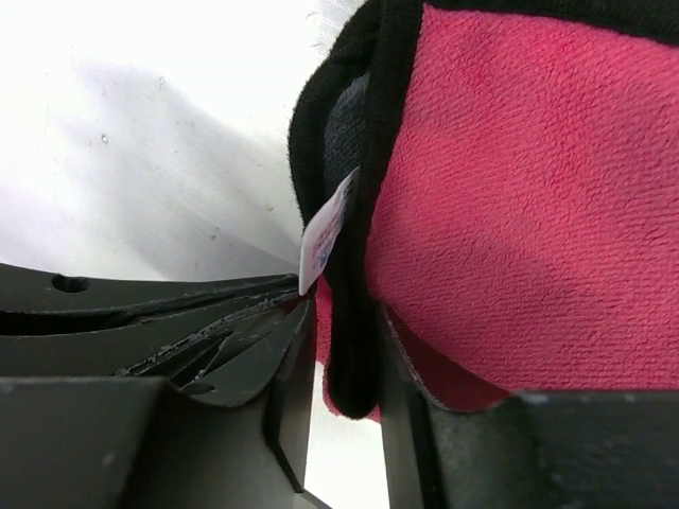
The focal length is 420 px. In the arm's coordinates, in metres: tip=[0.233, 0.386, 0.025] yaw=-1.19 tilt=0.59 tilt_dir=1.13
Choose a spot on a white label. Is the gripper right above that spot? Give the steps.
White label: pixel (321, 232)
Going straight down, the gripper lands at: (344, 311)
Error right in the image: about -0.001 m
Error up in the image: about 0.034 m
Image right, in the arm's axes = (cos(yaw), sin(yaw)) = (cos(-1.19), sin(-1.19)) = (0.372, -0.928)
Image up, in the arm's axes = (-sin(yaw), cos(yaw)) = (0.928, 0.372)
Move = error right * image right + error up * image up = -0.001 * (0.372, -0.928) + 0.034 * (0.928, 0.372) = (0.031, 0.014) m
Goal = tip + move = (0.233, 0.386) + (0.031, 0.014) = (0.264, 0.400) m
Distance to move = sqrt(0.031^2 + 0.014^2) = 0.034 m
Lined up (within 0.02 m)? 0.034 >= 0.02, so no
